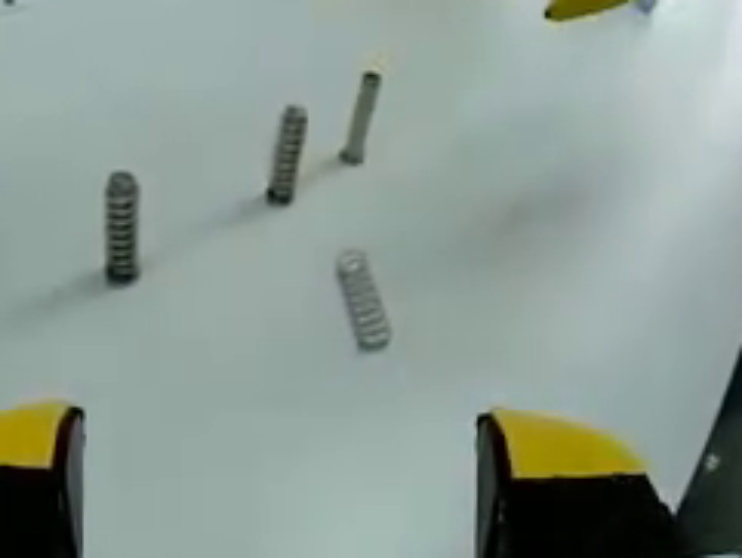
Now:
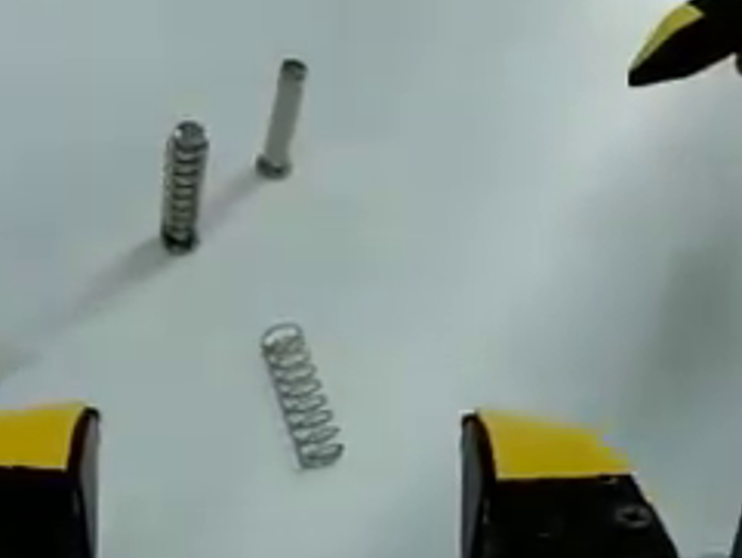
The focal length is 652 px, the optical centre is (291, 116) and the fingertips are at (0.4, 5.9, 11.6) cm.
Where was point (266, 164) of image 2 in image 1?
[346, 155]
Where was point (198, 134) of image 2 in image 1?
[301, 113]
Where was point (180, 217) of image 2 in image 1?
[282, 177]
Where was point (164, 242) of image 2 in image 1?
[268, 197]
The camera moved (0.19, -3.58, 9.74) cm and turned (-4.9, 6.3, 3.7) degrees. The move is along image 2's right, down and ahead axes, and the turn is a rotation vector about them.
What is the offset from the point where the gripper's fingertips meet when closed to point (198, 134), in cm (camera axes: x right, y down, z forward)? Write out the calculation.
Match in image 1: (301, 113)
Lens distortion: small
With the camera's turn undone = (301, 113) rotated by (4.9, -6.3, -3.7) degrees = (227, 59)
Parallax in y = 59 − 134 = -75 px
Pixels from centre = 59 − 116 = -57 px
Depth = (focal length × move down − pixels from centre × move ahead) ÷ parallax = (652 × (-3.58) − (-57) × 9.74) ÷ (-75) = (-2334.16 − (-555.18)) ÷ (-75) = -1778.98 ÷ (-75) = 23.7 cm
Right of the camera = (x − centre x) × depth ÷ focal length = (198 − 291) × 23.7 ÷ 652 = -3.4 cm
Down from the camera = (y − centre y) × depth ÷ focal length = (134 − 116) × 23.7 ÷ 652 = 0.7 cm
Offset = (right, down, depth) − fingertips = (-3.4, 0.7, 23.7) − (0.4, 5.9, 11.6) = (-3.8, -5.2, 12.1) cm
Between the fingers? no
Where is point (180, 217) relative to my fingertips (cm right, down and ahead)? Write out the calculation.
Match in image 1: (282, 177)
Lens distortion: small
With the camera's turn undone = (282, 177) rotated by (4.9, -6.3, -3.7) degrees = (212, 124)
Parallax in y = 124 − 217 = -93 px
Pixels from centre = 124 − 116 = 8 px
Depth = (focal length × move down − pixels from centre × move ahead) ÷ parallax = (652 × (-3.58) − 8 × 9.74) ÷ (-93) = (-2334.16 − 77.92) ÷ (-93) = -2412.08 ÷ (-93) = 25.9 cm
Right of the camera = (x − centre x) × depth ÷ focal length = (180 − 291) × 25.9 ÷ 652 = -4.4 cm
Down from the camera = (y − centre y) × depth ÷ focal length = (217 − 116) × 25.9 ÷ 652 = 4.0 cm
Offset = (right, down, depth) − fingertips = (-4.4, 4.0, 25.9) − (0.4, 5.9, 11.6) = (-4.8, -1.9, 14.3) cm
Between the fingers? no
